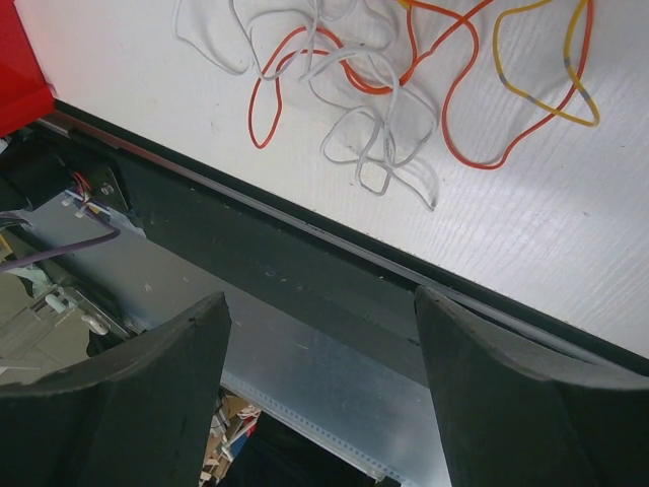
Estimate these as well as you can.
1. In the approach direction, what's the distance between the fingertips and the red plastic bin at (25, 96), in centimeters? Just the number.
24.4
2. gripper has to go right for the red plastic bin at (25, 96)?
No
